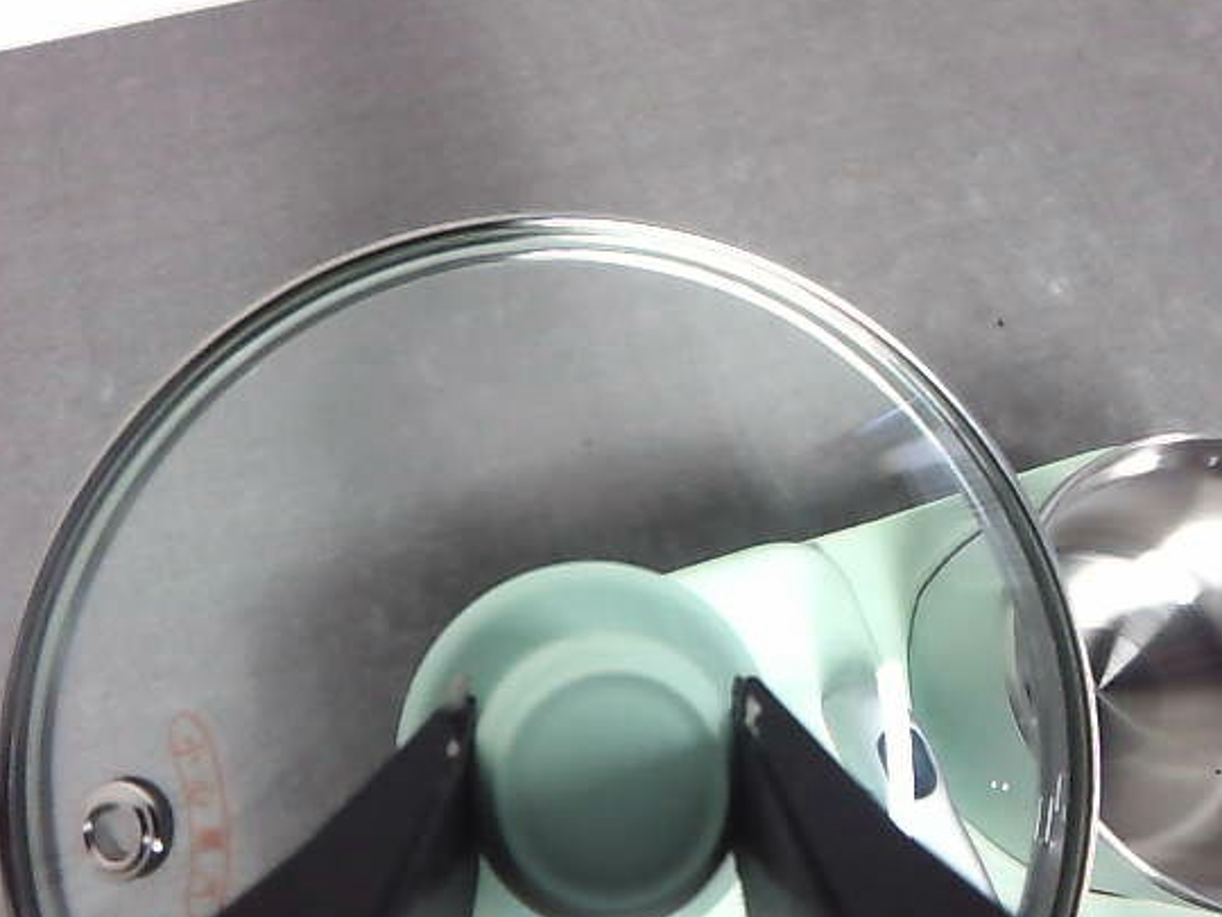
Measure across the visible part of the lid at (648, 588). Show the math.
Physical size ≈ 15.2 cm
Endpoints: (24, 626), (1050, 565)
Size in the image = √((1050 - 24)² + (626 - 565)²) = 1028 px
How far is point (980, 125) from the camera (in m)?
0.568
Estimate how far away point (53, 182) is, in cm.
51.0
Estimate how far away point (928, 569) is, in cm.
42.3
